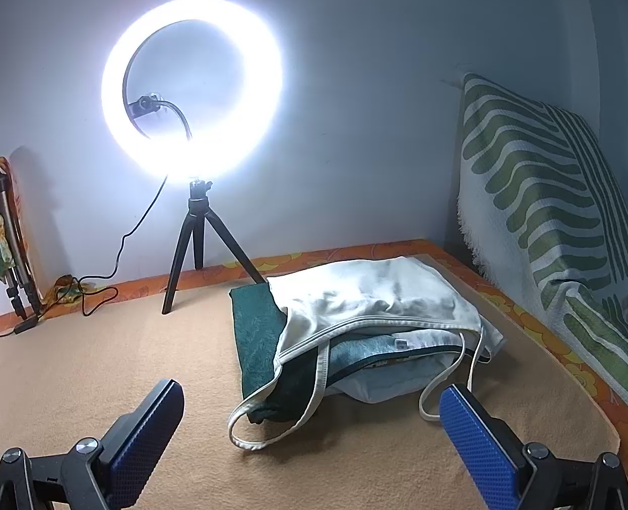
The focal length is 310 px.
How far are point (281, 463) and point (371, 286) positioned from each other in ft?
0.708

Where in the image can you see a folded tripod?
(9, 244)

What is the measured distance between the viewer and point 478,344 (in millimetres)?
304

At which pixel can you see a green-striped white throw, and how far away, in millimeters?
(559, 244), 438 millimeters

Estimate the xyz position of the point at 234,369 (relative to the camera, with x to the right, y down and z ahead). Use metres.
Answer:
(-0.090, 0.129, 0.327)

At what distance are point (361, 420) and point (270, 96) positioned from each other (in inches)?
16.64

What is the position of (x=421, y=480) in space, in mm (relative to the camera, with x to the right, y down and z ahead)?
(91, 183, 195)

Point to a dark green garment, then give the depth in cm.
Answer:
(256, 334), 30.8 cm

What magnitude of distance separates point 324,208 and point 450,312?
14.33 inches

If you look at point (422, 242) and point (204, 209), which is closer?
point (204, 209)

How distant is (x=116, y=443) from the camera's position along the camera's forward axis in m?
0.056

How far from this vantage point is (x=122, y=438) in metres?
0.059

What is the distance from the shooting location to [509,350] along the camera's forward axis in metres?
0.351

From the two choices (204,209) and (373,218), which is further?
(373,218)

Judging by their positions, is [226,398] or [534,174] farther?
[534,174]

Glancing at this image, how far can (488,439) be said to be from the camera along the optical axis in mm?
65

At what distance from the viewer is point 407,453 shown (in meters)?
0.223

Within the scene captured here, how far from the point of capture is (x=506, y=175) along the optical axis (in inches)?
21.15

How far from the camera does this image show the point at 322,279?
356 millimetres

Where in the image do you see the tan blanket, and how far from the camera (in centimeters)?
(155, 370), 32.0 centimeters

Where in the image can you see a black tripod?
[196, 244]

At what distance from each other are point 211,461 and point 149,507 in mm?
73
